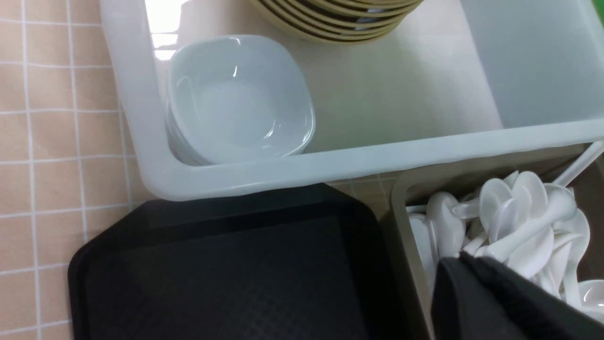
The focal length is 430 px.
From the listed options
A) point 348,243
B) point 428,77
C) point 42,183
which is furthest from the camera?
point 428,77

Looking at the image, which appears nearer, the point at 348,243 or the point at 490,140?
the point at 490,140

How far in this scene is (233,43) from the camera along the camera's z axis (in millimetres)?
393

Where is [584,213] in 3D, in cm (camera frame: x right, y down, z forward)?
(32.7, 4.3, 51.4)

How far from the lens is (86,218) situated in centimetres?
38.6

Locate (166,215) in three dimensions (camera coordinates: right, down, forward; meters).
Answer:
(-0.128, 0.034, 0.381)

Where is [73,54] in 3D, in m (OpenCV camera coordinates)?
(-0.233, -0.122, 0.423)

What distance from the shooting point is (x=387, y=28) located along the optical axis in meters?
0.443

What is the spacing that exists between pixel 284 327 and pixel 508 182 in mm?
266

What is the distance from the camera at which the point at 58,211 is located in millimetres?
380

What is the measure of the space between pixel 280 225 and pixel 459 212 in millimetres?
181

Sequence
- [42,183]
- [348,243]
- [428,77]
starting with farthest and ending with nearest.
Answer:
1. [428,77]
2. [348,243]
3. [42,183]

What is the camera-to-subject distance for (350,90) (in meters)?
0.524

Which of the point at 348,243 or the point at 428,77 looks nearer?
the point at 348,243

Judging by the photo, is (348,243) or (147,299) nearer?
(147,299)

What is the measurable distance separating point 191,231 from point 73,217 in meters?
0.102

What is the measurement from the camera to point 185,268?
0.399 metres

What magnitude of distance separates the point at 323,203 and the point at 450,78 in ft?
0.909

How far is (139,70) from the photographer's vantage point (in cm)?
29.6

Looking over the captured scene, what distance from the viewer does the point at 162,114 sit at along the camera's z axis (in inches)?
11.46

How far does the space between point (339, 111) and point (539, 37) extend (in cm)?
27.1

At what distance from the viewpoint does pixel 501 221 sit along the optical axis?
0.411 metres

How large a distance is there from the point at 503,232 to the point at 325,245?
17.5cm
